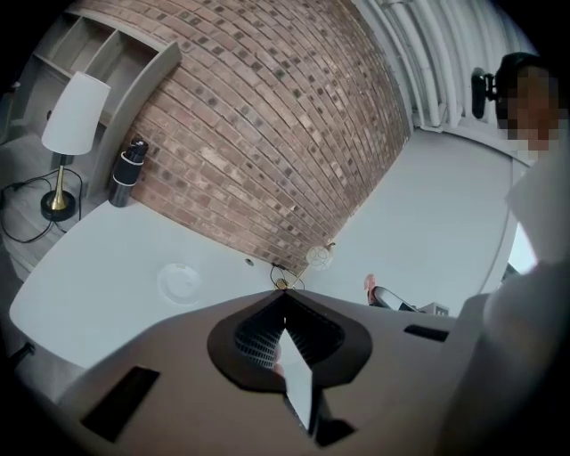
the shrimp at <369, 288> vs the plate at <181, 281> farther	The plate
point <337, 241> depth from viewpoint	1086 millimetres
point <208, 236> depth estimate	653 millimetres
distant one of point <248, 143>, point <311, 187>	Point <311, 187>
